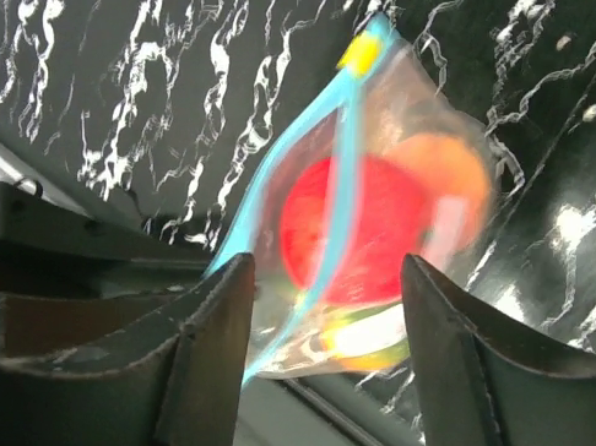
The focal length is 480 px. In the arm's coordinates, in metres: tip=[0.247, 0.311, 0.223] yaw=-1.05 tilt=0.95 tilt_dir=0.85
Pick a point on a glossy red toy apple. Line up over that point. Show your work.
Glossy red toy apple: pixel (385, 233)
Going straight down, the gripper lands at: (403, 243)
Error right in the image ≈ -0.007 m
Error up in the image ≈ 0.005 m
Image right, in the arm's axes = (cos(yaw), sin(yaw)) = (cos(-1.05), sin(-1.05)) = (0.498, -0.867)
Image up, in the arm's axes = (-sin(yaw), cos(yaw)) = (0.867, 0.498)
Move = error right × image right + error up × image up = -0.007 × (0.498, -0.867) + 0.005 × (0.867, 0.498) = (0.001, 0.009) m
Target = tip + move = (0.247, 0.311) + (0.001, 0.009) = (0.248, 0.320) m
Length of the move = √(0.001² + 0.009²) = 0.009 m
Lined up before moving (within 0.02 m)? 0.009 < 0.02, so yes
